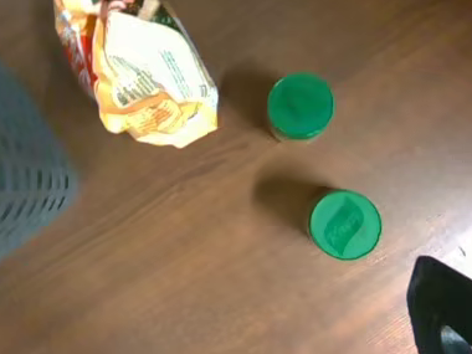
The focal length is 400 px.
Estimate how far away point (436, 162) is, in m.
0.452
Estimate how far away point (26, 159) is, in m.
0.377
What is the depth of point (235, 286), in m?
0.469
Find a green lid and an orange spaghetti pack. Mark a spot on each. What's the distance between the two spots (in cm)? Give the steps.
Green lid: at (299, 96), depth ≈ 40.5 cm
Orange spaghetti pack: at (131, 51), depth ≈ 40.4 cm
Gap across the image ≈ 17.5 cm
Depth gap = 40.5 - 40.4 = 0.1 cm
Total distance = √(gap across the image² + depth gap²) = √(17.5² + 0.1²) = 17.5 cm
